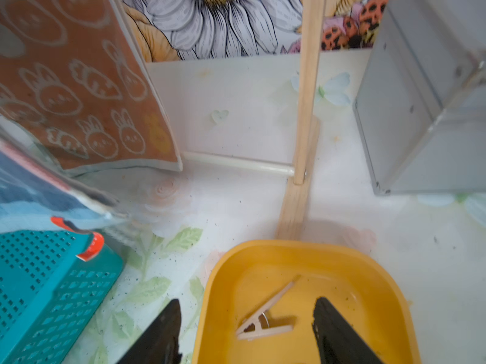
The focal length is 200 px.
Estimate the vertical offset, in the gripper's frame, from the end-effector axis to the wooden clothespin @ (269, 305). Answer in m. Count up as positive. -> -0.109
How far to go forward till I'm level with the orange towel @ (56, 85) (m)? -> 0.224
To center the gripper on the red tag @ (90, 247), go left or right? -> left
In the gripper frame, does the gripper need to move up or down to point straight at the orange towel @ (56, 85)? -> up
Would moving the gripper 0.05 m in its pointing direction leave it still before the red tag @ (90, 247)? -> Yes
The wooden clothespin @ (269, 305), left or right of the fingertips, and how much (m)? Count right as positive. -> 0.021
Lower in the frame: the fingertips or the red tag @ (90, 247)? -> The fingertips
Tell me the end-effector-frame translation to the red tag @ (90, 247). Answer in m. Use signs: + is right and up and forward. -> -0.142, -0.037, 0.078
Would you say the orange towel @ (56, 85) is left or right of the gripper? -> left
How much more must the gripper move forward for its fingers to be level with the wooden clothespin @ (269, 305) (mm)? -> 79
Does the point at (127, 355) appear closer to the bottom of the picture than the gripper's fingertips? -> Yes
